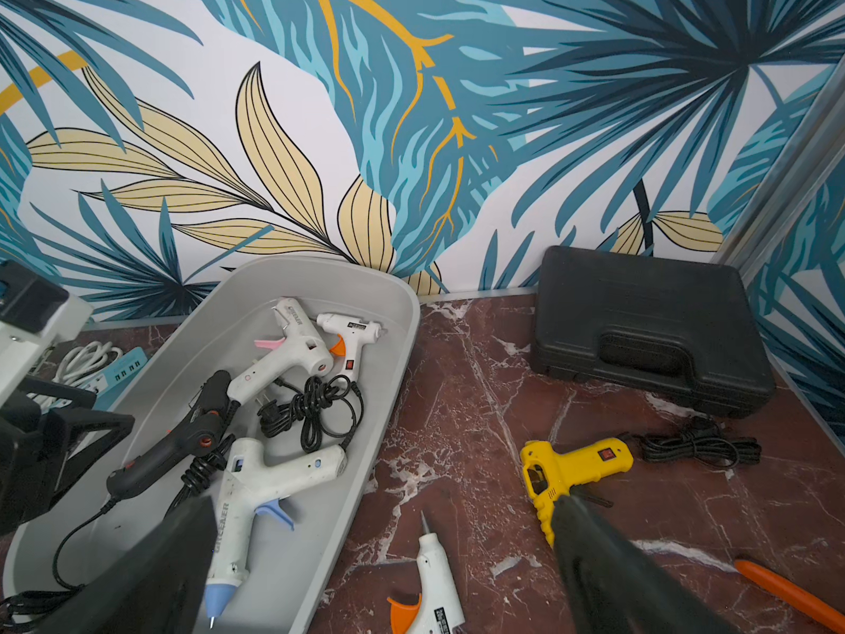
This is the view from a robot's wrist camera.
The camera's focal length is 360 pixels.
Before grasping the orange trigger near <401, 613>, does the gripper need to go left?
No.
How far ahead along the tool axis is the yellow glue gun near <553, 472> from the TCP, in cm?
20.8 centimetres from the fingertips.
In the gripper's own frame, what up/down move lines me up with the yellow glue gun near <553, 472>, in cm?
You'd move 22.4 centimetres down.
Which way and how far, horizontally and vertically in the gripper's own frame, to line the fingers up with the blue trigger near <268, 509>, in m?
You'd move 0.127 metres to the left and 0.270 metres down.
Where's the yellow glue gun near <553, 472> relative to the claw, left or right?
Right, that's it.
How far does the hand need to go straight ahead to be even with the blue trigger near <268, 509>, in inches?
The blue trigger near <268, 509> is 7.8 inches ahead.
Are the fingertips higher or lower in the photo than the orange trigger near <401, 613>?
The fingertips are higher in the photo.
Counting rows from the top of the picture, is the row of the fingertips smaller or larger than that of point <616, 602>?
The row number is smaller for the fingertips.
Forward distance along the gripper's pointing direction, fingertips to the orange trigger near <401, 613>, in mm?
120 millimetres ahead.
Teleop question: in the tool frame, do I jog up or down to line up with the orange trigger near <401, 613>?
The gripper should go down.
